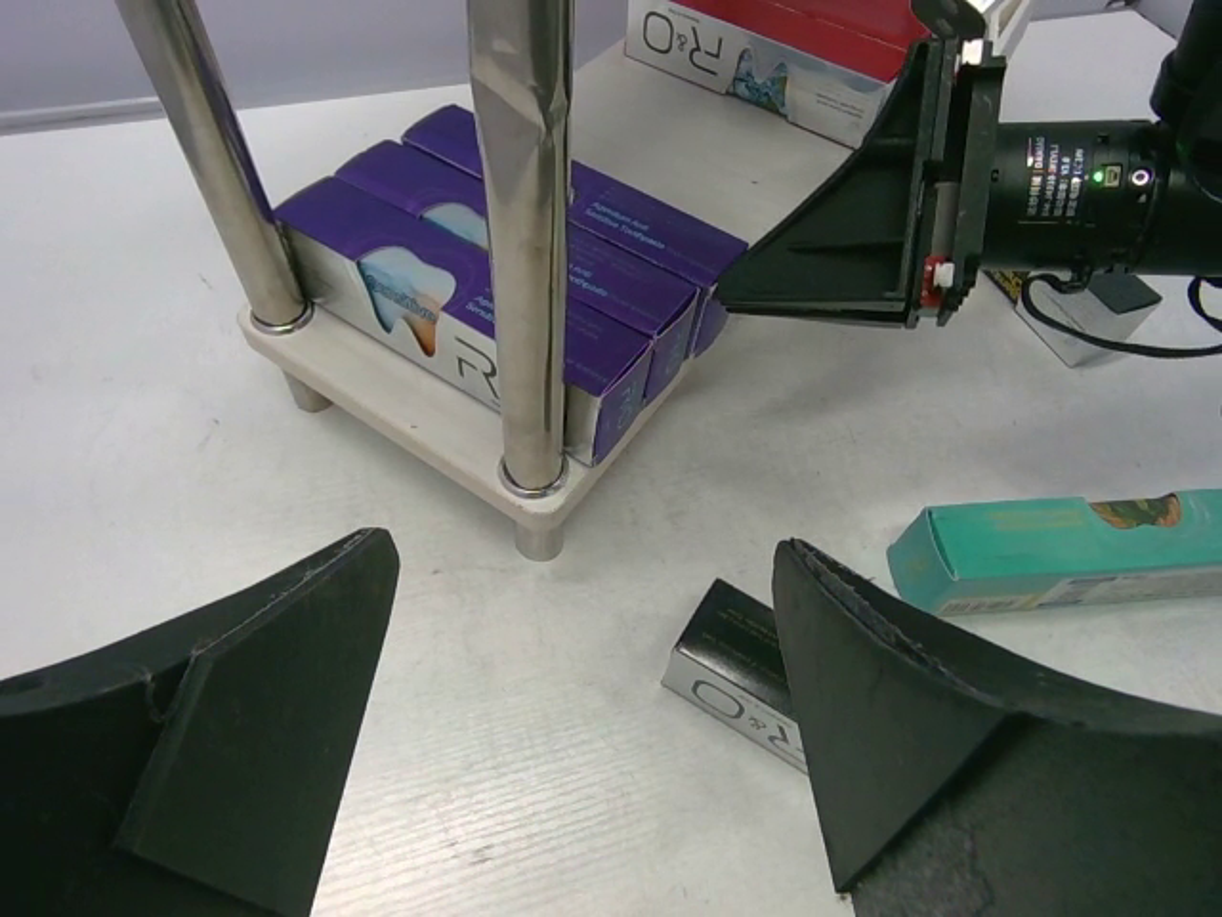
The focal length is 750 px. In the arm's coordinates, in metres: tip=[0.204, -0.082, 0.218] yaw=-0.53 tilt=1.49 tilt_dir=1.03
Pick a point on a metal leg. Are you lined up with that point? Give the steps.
Metal leg: pixel (167, 33)
Going straight down, the gripper lands at: (566, 784)
Error right in the picture ~ -0.145 m
Error up in the picture ~ 0.185 m
Picture right, in the arm's axes = (cos(yaw), sin(yaw)) = (cos(-0.53), sin(-0.53)) = (0.863, -0.506)
Picture up, in the arm's axes = (-sin(yaw), cos(yaw)) = (0.506, 0.863)
Move = error right * picture right + error up * picture up = -0.145 * (0.863, -0.506) + 0.185 * (0.506, 0.863) = (-0.032, 0.233) m
Target = tip + move = (0.204, -0.082) + (-0.032, 0.233) = (0.172, 0.151) m
Distance to move = sqrt((-0.032)**2 + 0.233**2) = 0.235 m
Lined up (within 0.02 m)? 0.235 >= 0.02, so no
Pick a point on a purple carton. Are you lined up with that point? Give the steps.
Purple carton: pixel (388, 272)
Going straight down, the gripper lands at: (566, 784)
Error right in the picture ~ -0.087 m
Error up in the picture ~ 0.182 m
Picture right, in the arm's axes = (cos(yaw), sin(yaw)) = (cos(-0.53), sin(-0.53)) = (0.863, -0.506)
Picture up, in the arm's axes = (-sin(yaw), cos(yaw)) = (0.506, 0.863)
Move = error right * picture right + error up * picture up = -0.087 * (0.863, -0.506) + 0.182 * (0.506, 0.863) = (0.017, 0.201) m
Target = tip + move = (0.204, -0.082) + (0.017, 0.201) = (0.221, 0.119) m
Distance to move = sqrt(0.017**2 + 0.201**2) = 0.202 m
Lined up (within 0.02 m)? 0.202 >= 0.02, so no
